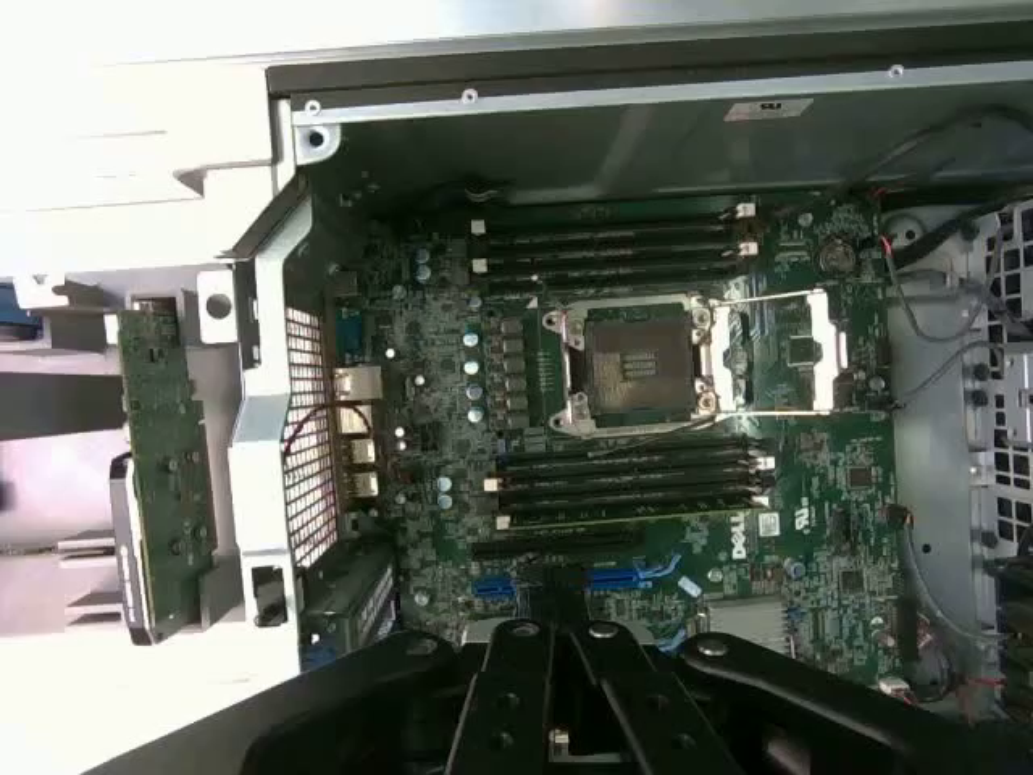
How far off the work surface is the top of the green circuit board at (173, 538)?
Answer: 0.081 metres
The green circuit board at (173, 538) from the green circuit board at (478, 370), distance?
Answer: 0.174 metres
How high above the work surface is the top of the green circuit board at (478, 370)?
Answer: 0.063 metres
